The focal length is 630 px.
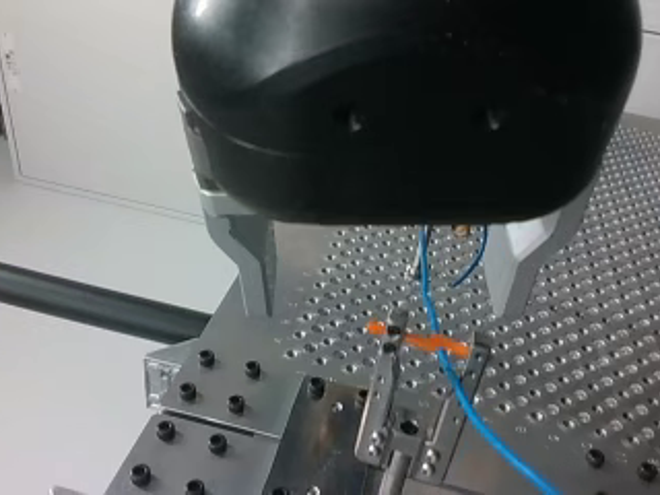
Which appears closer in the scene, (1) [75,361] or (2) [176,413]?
(2) [176,413]

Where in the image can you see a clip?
(407, 341)

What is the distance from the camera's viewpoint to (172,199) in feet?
5.702

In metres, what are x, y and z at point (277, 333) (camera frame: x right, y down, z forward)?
(-0.036, 0.059, 0.426)

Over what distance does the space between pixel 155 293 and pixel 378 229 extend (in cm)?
107.8

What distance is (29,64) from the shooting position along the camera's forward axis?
5.296 feet

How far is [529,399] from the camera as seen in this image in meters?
0.405

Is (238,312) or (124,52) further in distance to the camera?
(124,52)

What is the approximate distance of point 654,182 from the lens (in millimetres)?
719

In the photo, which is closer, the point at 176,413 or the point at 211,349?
the point at 176,413

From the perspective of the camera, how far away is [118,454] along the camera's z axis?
1.191 meters

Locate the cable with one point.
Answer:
(469, 405)

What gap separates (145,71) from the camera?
5.073ft

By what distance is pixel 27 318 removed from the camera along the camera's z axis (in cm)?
144.4

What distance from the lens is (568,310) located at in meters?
0.492

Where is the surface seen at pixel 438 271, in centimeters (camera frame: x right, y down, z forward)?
(8.9, 2.0, 51.5)

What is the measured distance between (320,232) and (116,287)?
1108 mm

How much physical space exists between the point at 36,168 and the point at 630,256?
5.447 ft

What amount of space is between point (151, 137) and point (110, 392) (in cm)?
68.1
